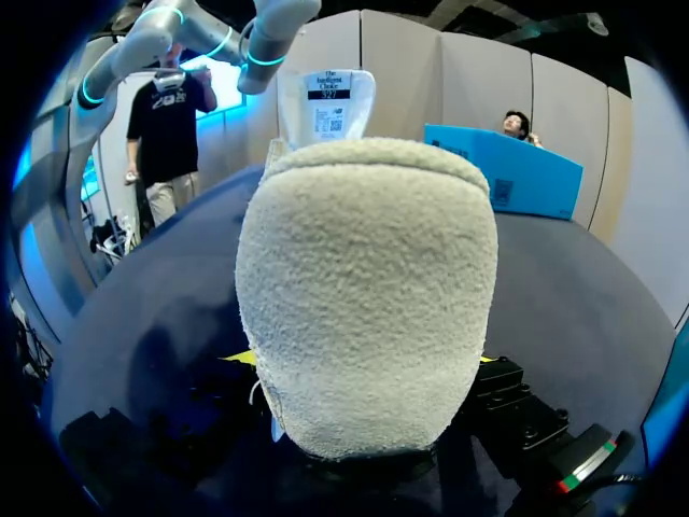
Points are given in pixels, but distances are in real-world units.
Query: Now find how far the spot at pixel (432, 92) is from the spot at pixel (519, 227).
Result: 164.3 centimeters.
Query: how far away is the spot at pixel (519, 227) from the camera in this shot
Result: 30.0 centimeters.
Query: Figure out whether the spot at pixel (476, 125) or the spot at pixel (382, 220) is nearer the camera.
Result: The spot at pixel (382, 220).
